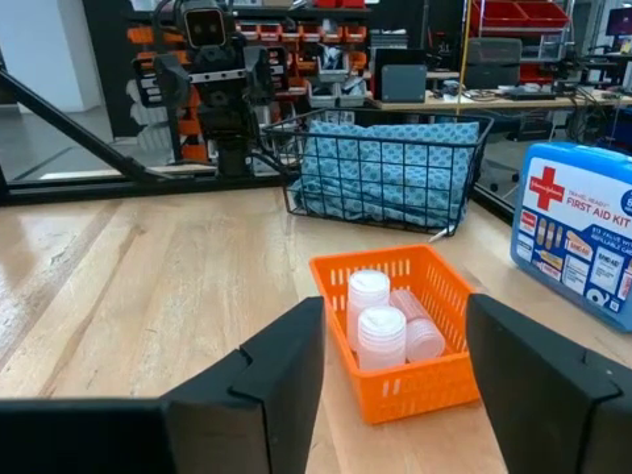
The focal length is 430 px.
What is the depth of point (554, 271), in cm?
41.5
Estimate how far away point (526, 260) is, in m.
0.448
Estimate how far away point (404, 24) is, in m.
5.013
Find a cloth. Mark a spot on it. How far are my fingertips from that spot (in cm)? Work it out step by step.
Where the fingertips would meet: at (394, 312), depth ≈ 10.9 cm
Cloth: at (383, 167), depth ≈ 53.6 cm
Ahead = object depth - fingertip depth = 53.6 - 10.9 = 42.7 cm
Right of the fingertips ≈ 2.8 cm
Down from the fingertips ≈ -10.9 cm
Distance = √(ahead² + right² + down²) = √(42.7² + 2.8² + (-10.9)²) = 44.2 cm
